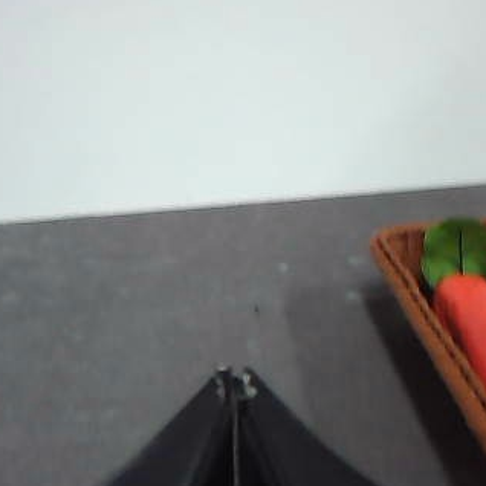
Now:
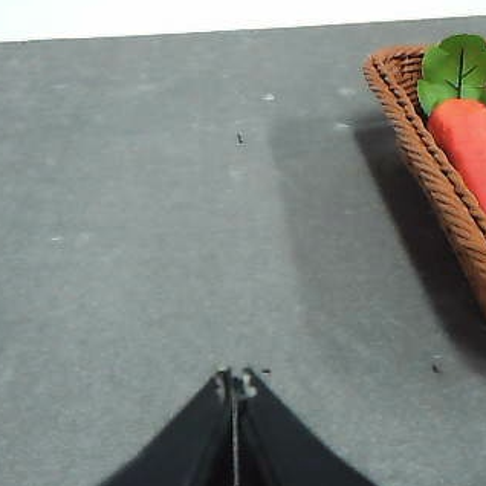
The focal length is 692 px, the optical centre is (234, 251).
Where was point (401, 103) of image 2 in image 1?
[405, 279]
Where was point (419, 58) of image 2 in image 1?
[421, 237]
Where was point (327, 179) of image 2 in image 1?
[342, 350]
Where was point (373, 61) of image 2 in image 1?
[378, 240]
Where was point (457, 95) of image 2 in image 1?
[459, 270]
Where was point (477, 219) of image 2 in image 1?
[483, 402]
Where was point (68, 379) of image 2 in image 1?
out of view
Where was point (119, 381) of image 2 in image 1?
out of view
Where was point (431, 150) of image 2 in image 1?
[435, 328]
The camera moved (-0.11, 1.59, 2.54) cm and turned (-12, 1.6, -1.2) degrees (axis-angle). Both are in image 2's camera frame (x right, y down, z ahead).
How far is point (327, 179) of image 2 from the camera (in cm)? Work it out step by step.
In image 1: (342, 350)
Lens distortion: small
Corrected for the turn = (342, 350) rotated by (12, -1.6, 1.2) degrees = (321, 206)
Shift in y = 206 − 179 = 27 px
Pixels from centre = 206 − 251 = -45 px
Depth = (focal length × move down − pixels from centre × move ahead) ÷ shift = (692 × 1.59 − (-45) × 2.54) ÷ 27 = (1100.28 − (-114.3)) ÷ 27 = 1214.58 ÷ 27 = 45.0 cm
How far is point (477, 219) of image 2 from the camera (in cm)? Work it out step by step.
In image 1: (483, 402)
Lens distortion: small
Corrected for the turn = (483, 402) rotated by (12, -1.6, 1.2) degrees = (454, 259)
Shift in y = 259 − 219 = 40 px
Pixels from centre = 259 − 251 = 8 px
Depth = (focal length × move down − pixels from centre × move ahead) ÷ shift = (692 × 1.59 − 8 × 2.54) ÷ 40 = (1100.28 − 20.32) ÷ 40 = 1079.96 ÷ 40 = 27.0 cm
